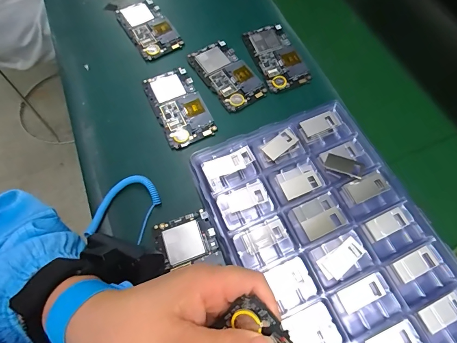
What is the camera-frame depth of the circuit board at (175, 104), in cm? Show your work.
Edges: (162, 73), (194, 142)
True span across the view ~ 10.6 cm
Span in pixels = sqrt((194 - 162)**2 + (142 - 73)**2) = 76 px
Focal length ~ 320 px
Distance from the camera = focal length * true span / span in pixels = 320 * 10.6 / 76 = 44.6 cm
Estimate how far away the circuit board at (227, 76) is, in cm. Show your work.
Edges: (205, 47), (251, 103)
True span across the view ~ 10.7 cm
Span in pixels = sqrt((251 - 205)**2 + (103 - 47)**2) = 72 px
Distance from the camera = focal length * true span / span in pixels = 320 * 10.7 / 72 = 47.6 cm
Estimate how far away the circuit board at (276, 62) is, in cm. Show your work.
Edges: (260, 27), (293, 87)
True span across the view ~ 10.3 cm
Span in pixels = sqrt((293 - 260)**2 + (87 - 27)**2) = 68 px
Distance from the camera = focal length * true span / span in pixels = 320 * 10.3 / 68 = 48.5 cm
